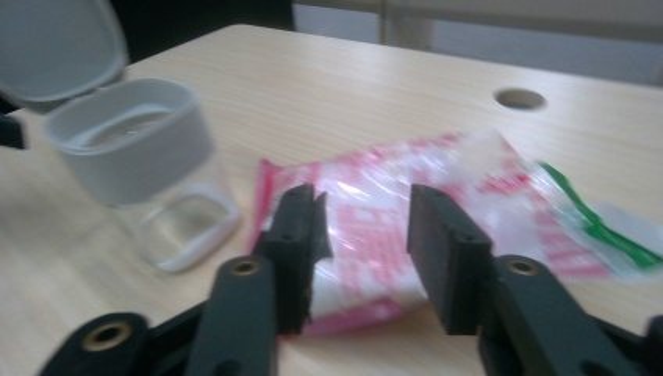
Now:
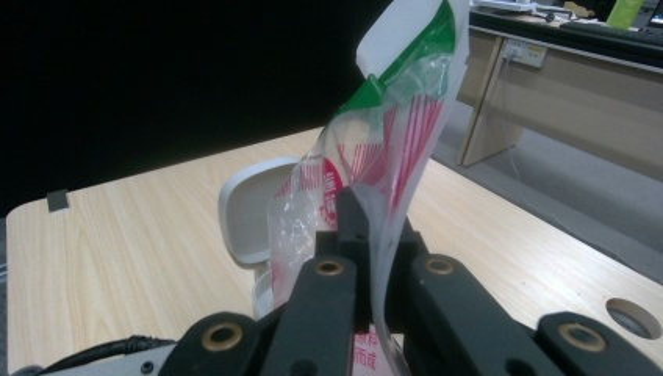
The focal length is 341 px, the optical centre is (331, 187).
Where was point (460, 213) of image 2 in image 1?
[350, 68]
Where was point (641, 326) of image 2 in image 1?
[529, 102]
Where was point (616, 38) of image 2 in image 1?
out of view
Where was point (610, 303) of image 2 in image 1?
[501, 94]
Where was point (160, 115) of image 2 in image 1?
out of view
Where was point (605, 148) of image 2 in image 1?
[506, 15]
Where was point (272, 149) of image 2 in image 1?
[141, 69]
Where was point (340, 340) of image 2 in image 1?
on the gripper
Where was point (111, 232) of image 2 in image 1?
out of view
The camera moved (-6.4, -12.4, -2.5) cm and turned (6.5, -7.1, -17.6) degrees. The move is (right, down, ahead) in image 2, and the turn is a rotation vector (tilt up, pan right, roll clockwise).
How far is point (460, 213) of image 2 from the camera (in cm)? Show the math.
Match in image 1: (350, 68)
Lens distortion: small
With the camera's turn undone = (350, 68) rotated by (-6.5, 7.1, 17.6) degrees = (420, 125)
Parallax in y = 125 - 213 = -88 px
Pixels from centre = 125 - 187 = -62 px
Depth = (focal length × move down - pixels from centre × move ahead) / parallax = (341 × (-12.4) - (-62) × (-2.5)) / (-88) = (-4228.4 - 155) / (-88) = -4383.4 / (-88) = 49.8 cm
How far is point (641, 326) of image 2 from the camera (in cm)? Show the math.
Match in image 1: (529, 102)
Lens distortion: small
With the camera's turn undone = (529, 102) rotated by (-6.5, 7.1, 17.6) degrees = (599, 211)
Parallax in y = 211 - 326 = -115 px
Pixels from centre = 211 - 187 = 24 px
Depth = (focal length × move down - pixels from centre × move ahead) / parallax = (341 × (-12.4) - 24 × (-2.5)) / (-115) = (-4228.4 - (-60)) / (-115) = -4168.4 / (-115) = 36.2 cm
